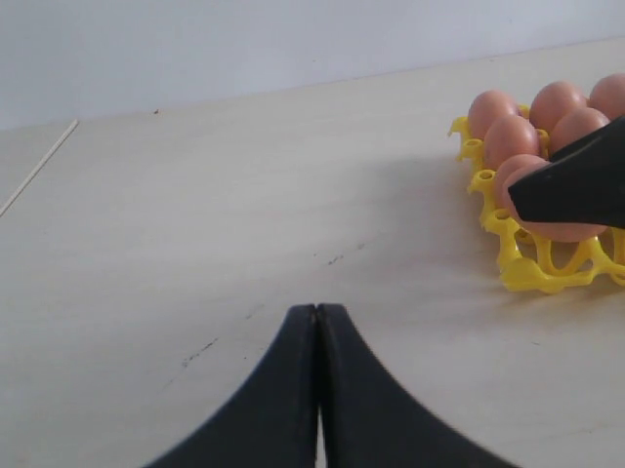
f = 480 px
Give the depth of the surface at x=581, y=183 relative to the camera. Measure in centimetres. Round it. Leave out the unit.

22

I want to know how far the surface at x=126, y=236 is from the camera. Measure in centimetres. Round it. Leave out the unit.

44

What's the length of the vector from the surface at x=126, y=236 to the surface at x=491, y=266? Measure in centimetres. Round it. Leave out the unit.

31

